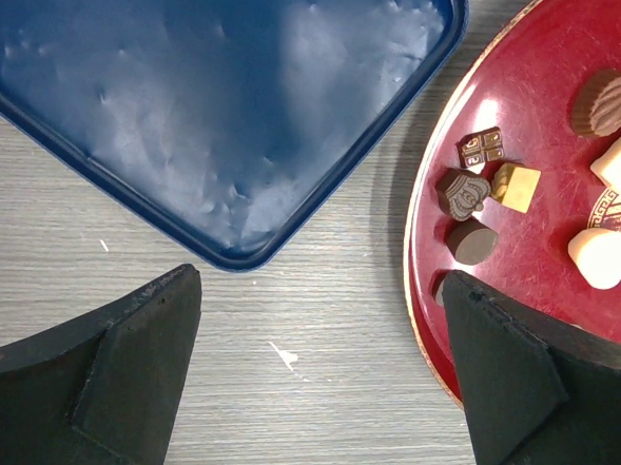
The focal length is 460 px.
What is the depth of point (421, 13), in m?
0.223
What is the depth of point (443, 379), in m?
0.262
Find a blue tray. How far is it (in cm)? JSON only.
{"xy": [211, 83], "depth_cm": 22.3}
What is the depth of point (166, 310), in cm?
11.7
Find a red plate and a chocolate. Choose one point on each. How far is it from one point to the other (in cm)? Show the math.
Red plate: pixel (571, 36), depth ≈ 23.2 cm
Chocolate: pixel (608, 94), depth ≈ 22.8 cm
Offset across the image ≈ 3.5 cm
Depth offset = 23.2 − 22.8 = 0.4 cm
Total distance = √(offset across the image² + depth offset²) = √(3.5² + 0.4²) = 3.5 cm
